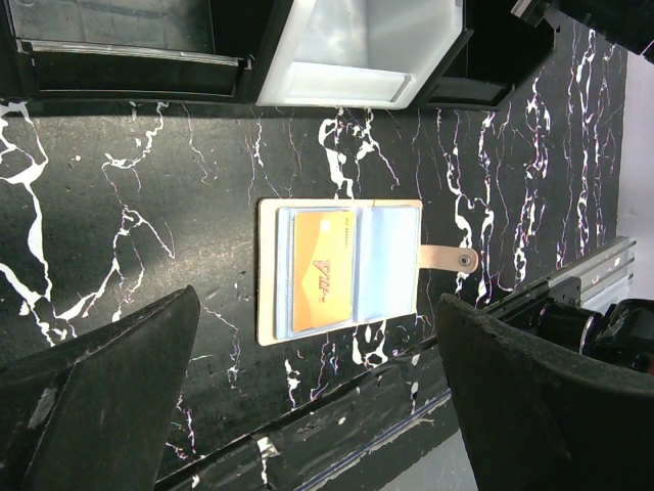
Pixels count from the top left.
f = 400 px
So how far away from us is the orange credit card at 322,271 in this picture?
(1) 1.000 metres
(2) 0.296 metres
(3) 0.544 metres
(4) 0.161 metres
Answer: (2) 0.296 metres
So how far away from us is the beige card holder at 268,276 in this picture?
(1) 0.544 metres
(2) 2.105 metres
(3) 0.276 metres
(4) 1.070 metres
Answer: (3) 0.276 metres
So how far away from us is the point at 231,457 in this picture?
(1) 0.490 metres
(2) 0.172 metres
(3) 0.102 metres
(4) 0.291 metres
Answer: (4) 0.291 metres
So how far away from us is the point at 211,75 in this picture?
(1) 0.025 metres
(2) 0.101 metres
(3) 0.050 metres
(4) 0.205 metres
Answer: (4) 0.205 metres
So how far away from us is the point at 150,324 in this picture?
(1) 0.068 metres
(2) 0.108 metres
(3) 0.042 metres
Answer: (2) 0.108 metres
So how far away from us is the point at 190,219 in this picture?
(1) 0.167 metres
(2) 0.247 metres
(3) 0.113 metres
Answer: (2) 0.247 metres
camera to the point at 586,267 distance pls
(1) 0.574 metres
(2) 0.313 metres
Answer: (1) 0.574 metres
